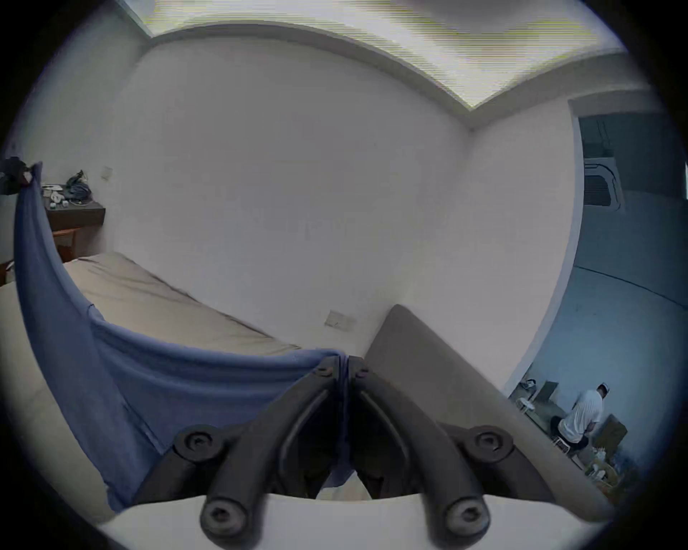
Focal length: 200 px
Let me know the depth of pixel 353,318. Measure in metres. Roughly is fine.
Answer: 1.21 m
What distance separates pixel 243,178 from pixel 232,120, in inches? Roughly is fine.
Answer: 16 in
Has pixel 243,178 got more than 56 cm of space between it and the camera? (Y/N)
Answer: Y
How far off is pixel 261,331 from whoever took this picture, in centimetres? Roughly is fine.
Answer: 114 cm
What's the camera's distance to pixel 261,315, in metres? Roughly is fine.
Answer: 1.13 m
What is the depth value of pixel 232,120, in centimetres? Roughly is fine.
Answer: 84 cm
